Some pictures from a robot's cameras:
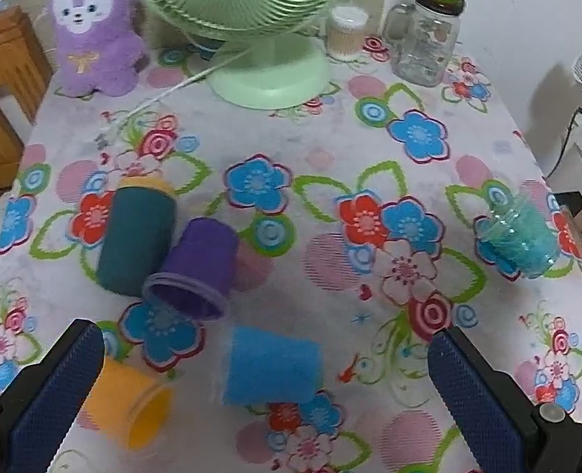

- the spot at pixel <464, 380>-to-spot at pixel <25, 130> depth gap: 0.533 m
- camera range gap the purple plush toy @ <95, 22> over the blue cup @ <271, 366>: 0.124 m
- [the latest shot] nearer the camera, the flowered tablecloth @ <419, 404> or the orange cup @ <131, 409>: the orange cup
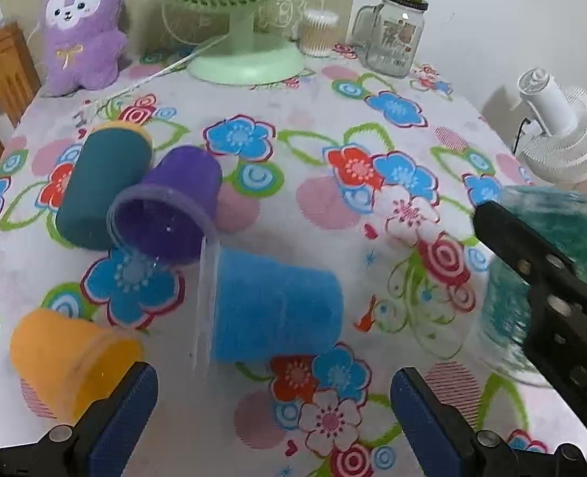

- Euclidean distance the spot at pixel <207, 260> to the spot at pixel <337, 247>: 0.130 m
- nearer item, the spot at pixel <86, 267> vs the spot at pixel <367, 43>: the spot at pixel <86, 267>
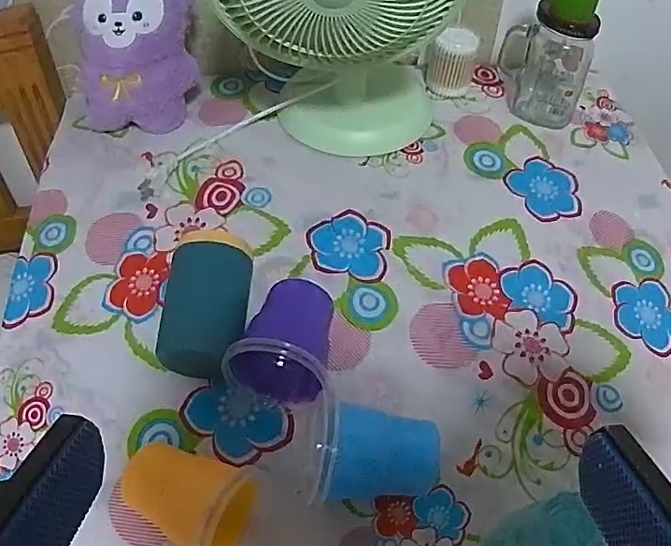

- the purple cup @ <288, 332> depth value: 0.398 m
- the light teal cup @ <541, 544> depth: 0.300 m
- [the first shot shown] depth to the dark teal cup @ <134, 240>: 0.338 m
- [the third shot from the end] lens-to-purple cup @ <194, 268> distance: 0.314 m
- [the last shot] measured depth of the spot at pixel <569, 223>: 0.554 m
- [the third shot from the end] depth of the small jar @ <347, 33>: 0.513 m
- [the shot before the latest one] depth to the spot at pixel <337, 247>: 0.268 m
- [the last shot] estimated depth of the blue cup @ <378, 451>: 0.352 m
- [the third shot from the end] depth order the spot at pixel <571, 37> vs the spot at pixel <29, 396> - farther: the spot at pixel <571, 37>
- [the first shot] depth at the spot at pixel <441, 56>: 0.481 m
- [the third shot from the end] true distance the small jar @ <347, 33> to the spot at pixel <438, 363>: 0.525 m
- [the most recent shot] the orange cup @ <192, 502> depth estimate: 0.323 m
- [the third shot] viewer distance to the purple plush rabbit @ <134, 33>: 0.537 m
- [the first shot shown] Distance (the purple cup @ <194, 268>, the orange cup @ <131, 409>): 0.125 m
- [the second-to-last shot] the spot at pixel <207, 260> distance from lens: 0.166 m
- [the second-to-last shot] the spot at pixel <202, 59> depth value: 0.415 m
